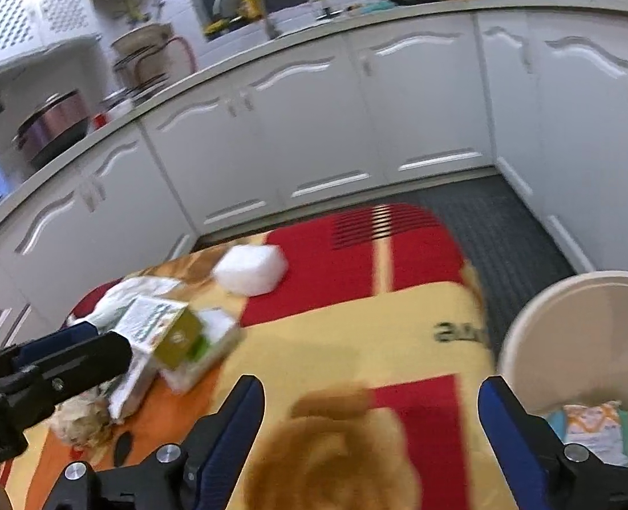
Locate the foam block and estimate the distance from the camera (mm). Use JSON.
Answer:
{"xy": [251, 268], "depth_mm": 316}

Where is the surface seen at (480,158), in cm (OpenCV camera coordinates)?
(66.3, -41.2, 128.7)

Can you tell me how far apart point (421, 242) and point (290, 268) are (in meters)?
0.128

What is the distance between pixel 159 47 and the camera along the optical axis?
5.171 feet

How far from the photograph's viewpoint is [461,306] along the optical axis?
23.8cm

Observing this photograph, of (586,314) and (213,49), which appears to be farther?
(213,49)

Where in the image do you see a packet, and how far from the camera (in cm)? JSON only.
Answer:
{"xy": [594, 431], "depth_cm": 29.2}

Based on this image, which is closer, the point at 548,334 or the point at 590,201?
the point at 548,334

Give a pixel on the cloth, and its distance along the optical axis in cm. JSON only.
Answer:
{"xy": [363, 343], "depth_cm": 24.0}

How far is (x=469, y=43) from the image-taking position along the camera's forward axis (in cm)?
102.2

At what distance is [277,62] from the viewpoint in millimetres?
1158

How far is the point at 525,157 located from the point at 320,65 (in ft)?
2.547

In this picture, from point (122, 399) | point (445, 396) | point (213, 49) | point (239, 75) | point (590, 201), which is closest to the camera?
point (445, 396)

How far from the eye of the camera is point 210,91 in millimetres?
1238

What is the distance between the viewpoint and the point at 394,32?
1.049 m

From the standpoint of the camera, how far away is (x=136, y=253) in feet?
3.956

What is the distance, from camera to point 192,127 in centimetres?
133.1

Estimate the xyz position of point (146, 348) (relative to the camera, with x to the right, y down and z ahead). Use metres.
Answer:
(-0.129, 0.066, 0.239)

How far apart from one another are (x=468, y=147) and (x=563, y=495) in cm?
143.6

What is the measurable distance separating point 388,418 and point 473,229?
1.062m
